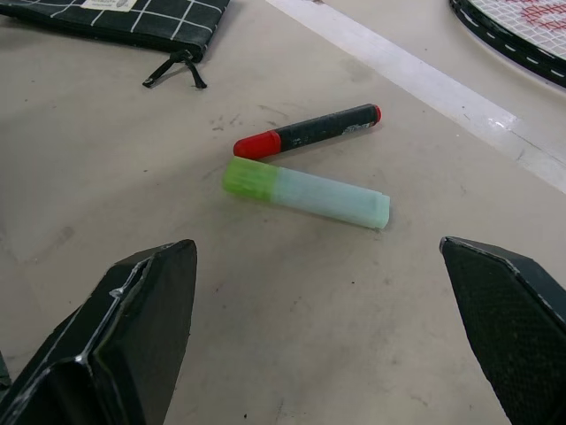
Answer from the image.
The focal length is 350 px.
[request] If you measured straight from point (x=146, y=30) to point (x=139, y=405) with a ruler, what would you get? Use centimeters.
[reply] About 31.2 centimetres apart.
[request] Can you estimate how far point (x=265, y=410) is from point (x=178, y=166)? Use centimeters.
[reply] roughly 14.7 centimetres
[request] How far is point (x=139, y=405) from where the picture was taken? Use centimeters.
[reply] Estimated at 6.2 centimetres.
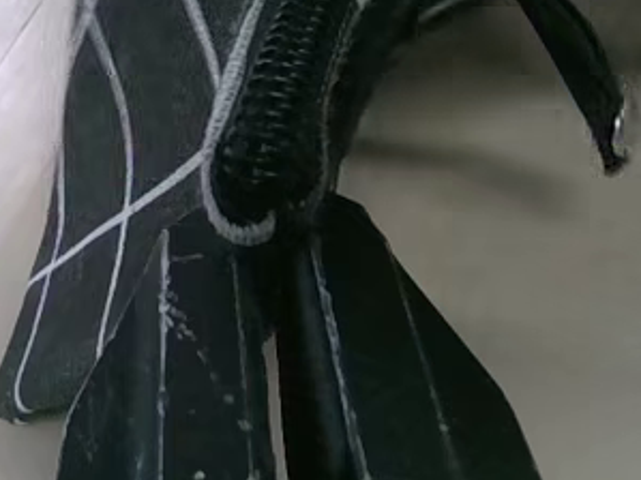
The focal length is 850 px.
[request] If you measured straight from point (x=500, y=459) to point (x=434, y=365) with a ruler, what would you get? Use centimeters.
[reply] About 0.8 centimetres apart.
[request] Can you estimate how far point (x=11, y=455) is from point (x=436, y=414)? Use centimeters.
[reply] roughly 12.0 centimetres
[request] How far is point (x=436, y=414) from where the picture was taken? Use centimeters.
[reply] Estimated at 6.7 centimetres.
